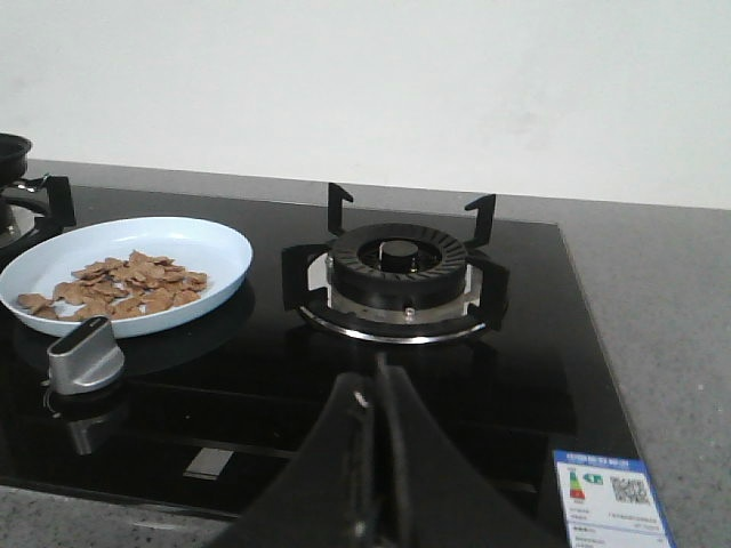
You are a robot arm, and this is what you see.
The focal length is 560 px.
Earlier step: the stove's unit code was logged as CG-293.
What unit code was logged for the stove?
The logged unit code was CG-293.
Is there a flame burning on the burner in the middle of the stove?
No, the burner is not lit.
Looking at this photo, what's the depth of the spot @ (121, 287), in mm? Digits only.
438
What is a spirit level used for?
It is used to check whether a surface is perfectly horizontal or vertical.
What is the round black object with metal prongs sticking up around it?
It is a gas stove burner with a pan support.
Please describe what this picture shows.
A black gas cooktop set in a grey speckled counter holds a pale plate of brown flakes, with a burner, a silver knob and a printed label also in view, and the dark gripper blurred in front.
